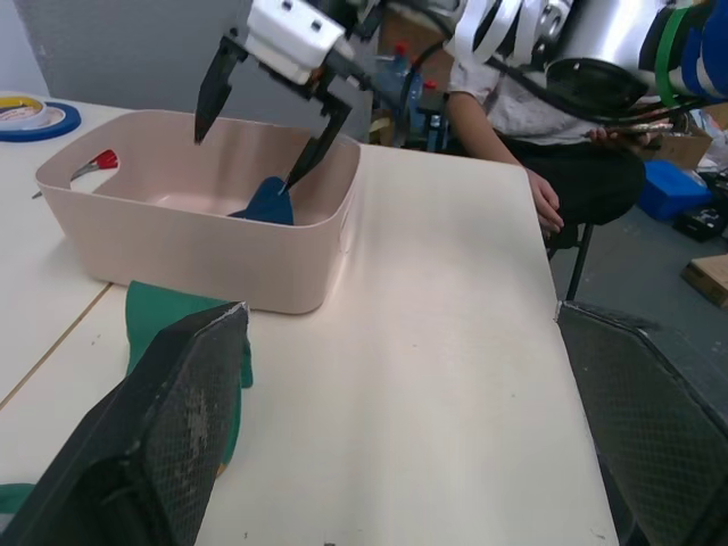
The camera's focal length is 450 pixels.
**Question:** Estimate the camera's range to the spot at (357,246).
Options: 45 centimetres | 75 centimetres
**Answer:** 45 centimetres

**Question:** Tell me the distance from the viewpoint to the spot at (388,275).
Options: 85 centimetres | 172 centimetres | 42 centimetres | 349 centimetres
**Answer:** 42 centimetres

**Question:** The spot at (623,403): less than 4 centimetres from camera?
Options: No | Yes
**Answer:** No

**Question:** How far does the spot at (575,529) lie from the point of view of this shot?
Options: 16 centimetres | 10 centimetres | 6 centimetres | 25 centimetres
**Answer:** 25 centimetres

**Question:** How far into the scene is the spot at (167,199), counting from the camera?
Options: 47 centimetres | 10 centimetres | 22 centimetres
**Answer:** 47 centimetres

